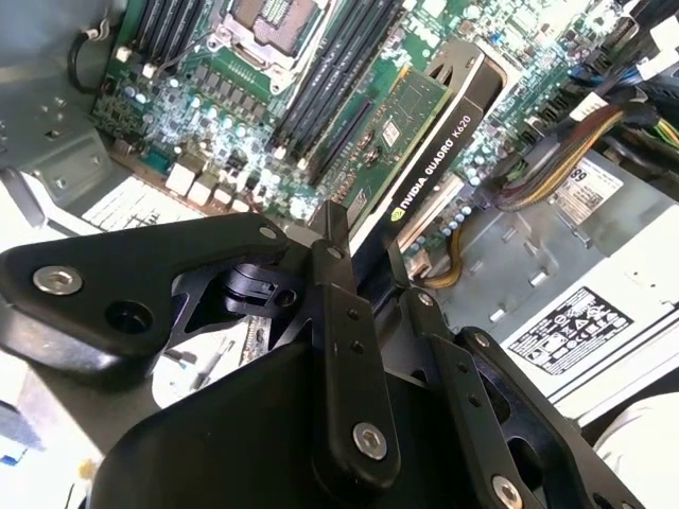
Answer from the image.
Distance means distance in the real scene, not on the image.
> how far pixel [186, 115] from pixel [115, 207]
Roughly is fine.
10 cm
> how far pixel [369, 445] from pixel [273, 246]
Roughly is fine.
6 cm
> how far pixel [87, 111] from pixel [660, 172]
Roughly is fine.
42 cm
> In this image, which is closer: pixel [660, 172] or pixel [128, 343]?
pixel [128, 343]
> Tell me how far into the scene pixel [87, 111] sits, measured from the camera. Roughly is fine.
34 cm
> How far away does pixel [369, 445] sit from the point where this was shot? Roughly is fine.
6 cm
